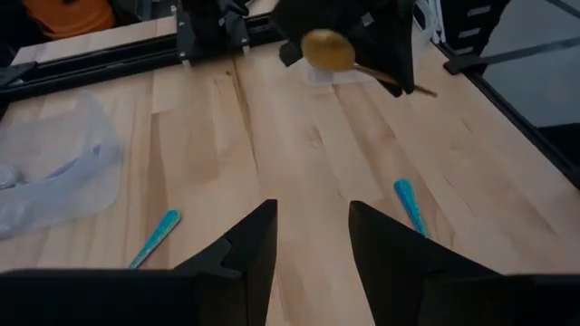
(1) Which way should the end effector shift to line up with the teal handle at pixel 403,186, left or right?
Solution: Right.
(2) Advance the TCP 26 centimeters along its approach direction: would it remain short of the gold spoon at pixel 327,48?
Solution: No.
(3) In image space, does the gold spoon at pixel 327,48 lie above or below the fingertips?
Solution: Above.
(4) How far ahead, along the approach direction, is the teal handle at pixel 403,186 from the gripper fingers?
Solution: 0.210 meters.
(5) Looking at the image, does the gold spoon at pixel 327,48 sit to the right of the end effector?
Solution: Yes.
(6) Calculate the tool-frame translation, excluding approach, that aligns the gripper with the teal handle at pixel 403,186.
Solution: 0.117 meters to the right / 0.082 meters down.
